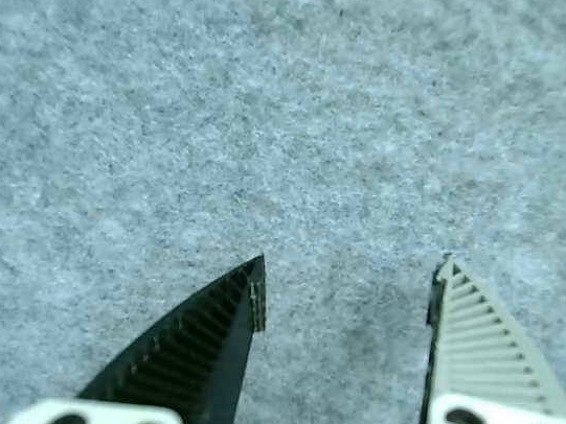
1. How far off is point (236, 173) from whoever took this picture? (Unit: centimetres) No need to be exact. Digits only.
13
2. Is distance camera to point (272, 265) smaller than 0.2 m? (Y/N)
Y
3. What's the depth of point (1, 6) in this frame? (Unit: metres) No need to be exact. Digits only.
0.12
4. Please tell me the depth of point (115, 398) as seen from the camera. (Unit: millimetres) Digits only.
81
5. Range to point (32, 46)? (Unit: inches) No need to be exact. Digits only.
5
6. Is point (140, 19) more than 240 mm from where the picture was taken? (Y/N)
N
